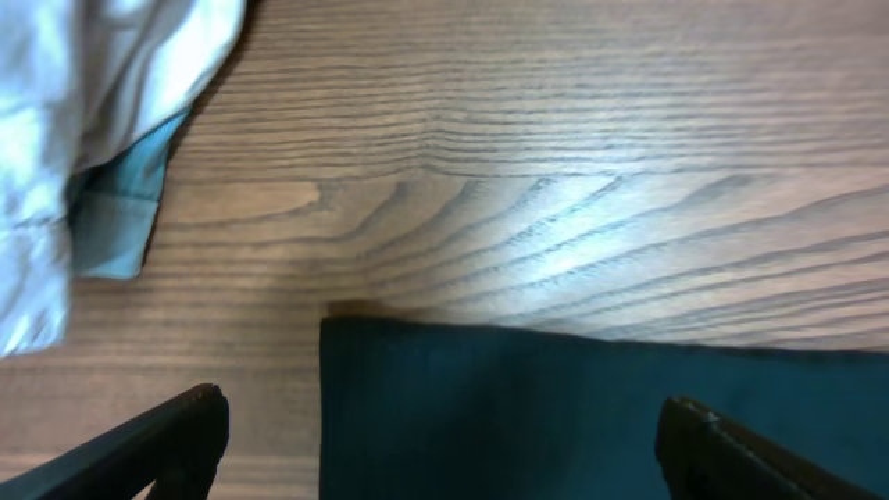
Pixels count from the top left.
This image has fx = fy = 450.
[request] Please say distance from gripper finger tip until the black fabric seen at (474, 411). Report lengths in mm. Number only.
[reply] 107
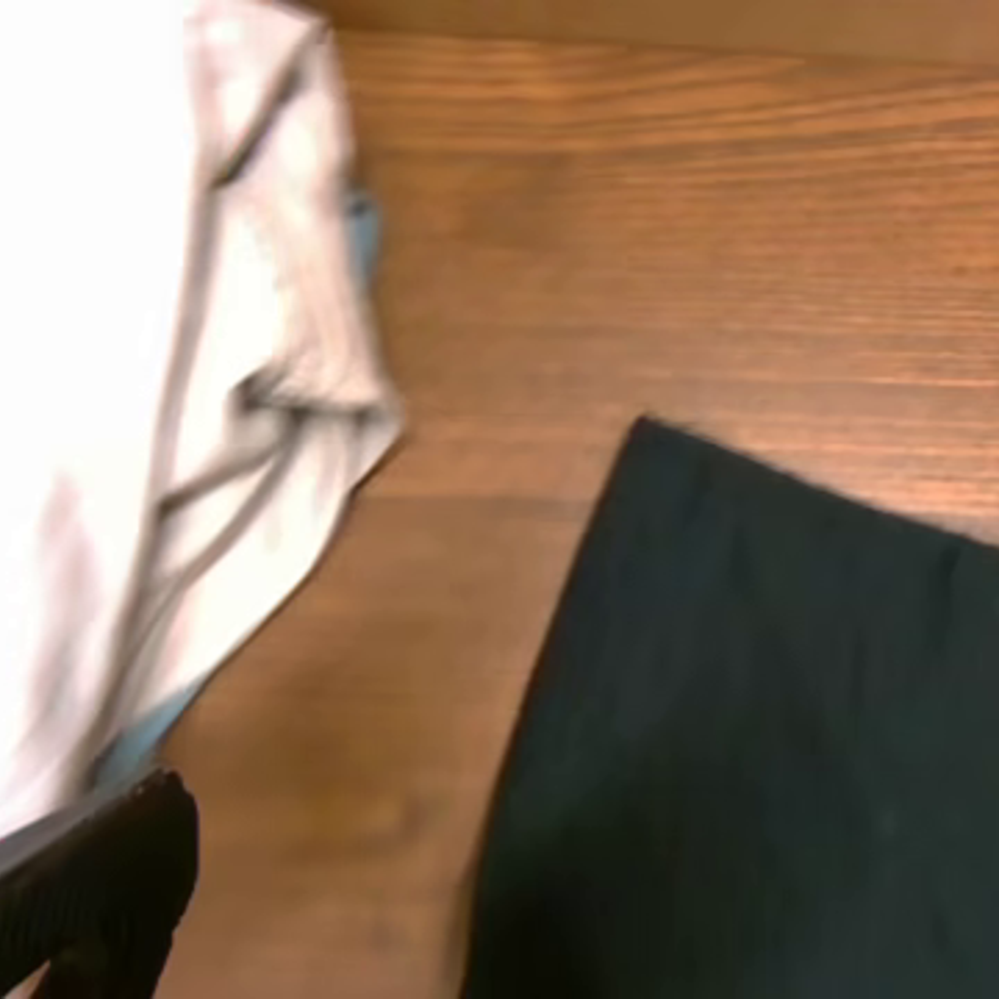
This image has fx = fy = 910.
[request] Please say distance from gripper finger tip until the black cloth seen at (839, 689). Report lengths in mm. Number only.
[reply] 184
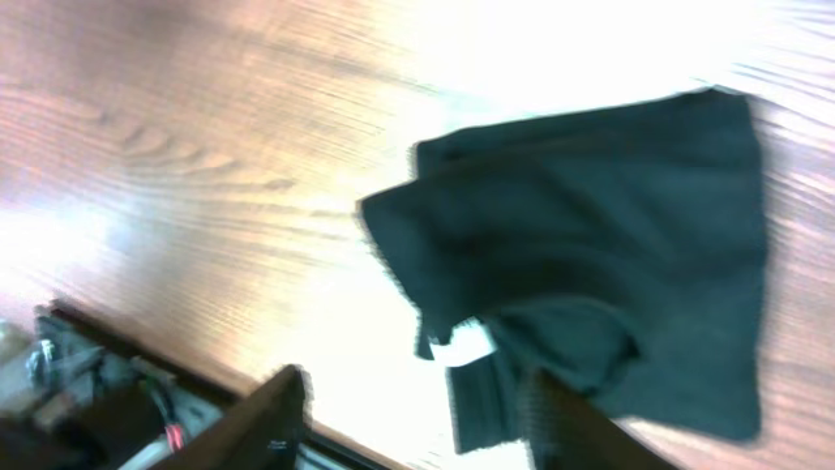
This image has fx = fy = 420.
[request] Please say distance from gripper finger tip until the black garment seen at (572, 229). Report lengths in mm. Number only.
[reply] 180
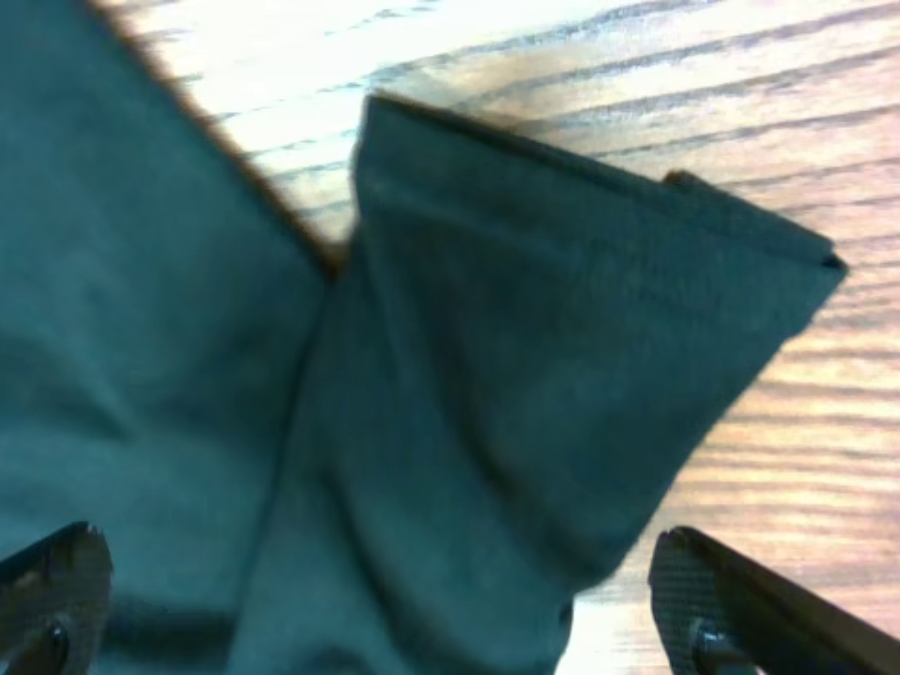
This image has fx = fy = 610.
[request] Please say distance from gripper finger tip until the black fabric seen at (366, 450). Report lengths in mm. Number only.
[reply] 68
